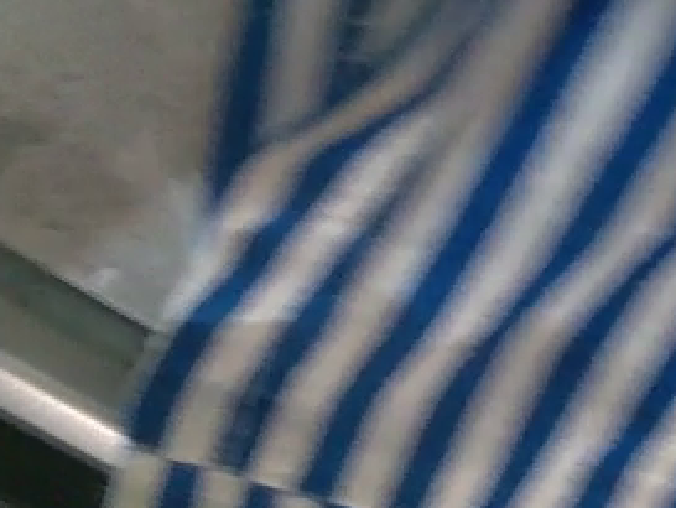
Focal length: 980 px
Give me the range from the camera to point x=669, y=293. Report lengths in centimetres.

9.9 cm

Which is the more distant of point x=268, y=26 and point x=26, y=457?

point x=26, y=457

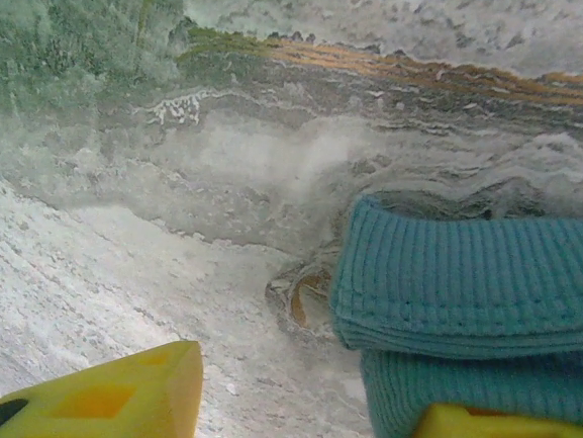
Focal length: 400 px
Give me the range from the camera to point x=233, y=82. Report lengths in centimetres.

8.3 cm

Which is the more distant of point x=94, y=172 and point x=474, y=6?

point x=94, y=172

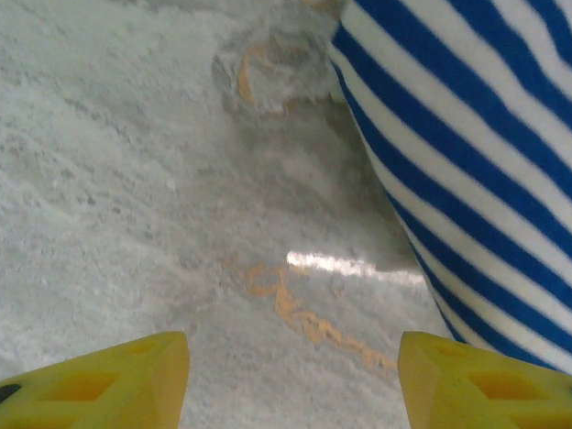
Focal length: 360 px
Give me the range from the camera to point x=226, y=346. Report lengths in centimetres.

12.9 cm

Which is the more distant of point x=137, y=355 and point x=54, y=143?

point x=54, y=143

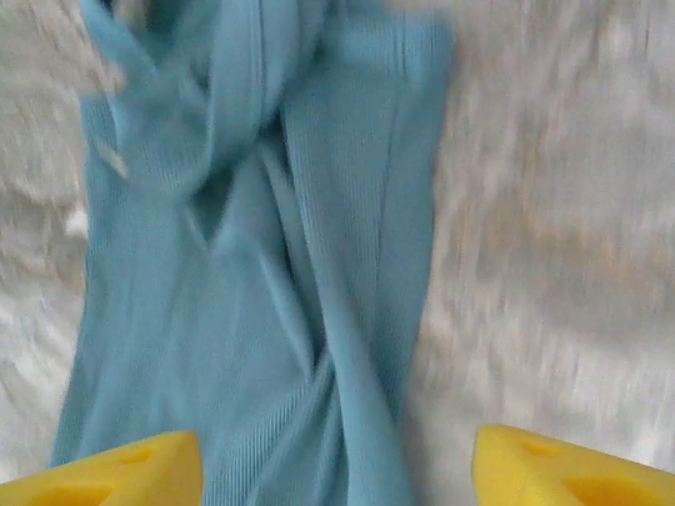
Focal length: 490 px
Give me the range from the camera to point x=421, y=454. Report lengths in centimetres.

20.4 cm

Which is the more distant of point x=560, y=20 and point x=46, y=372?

point x=46, y=372

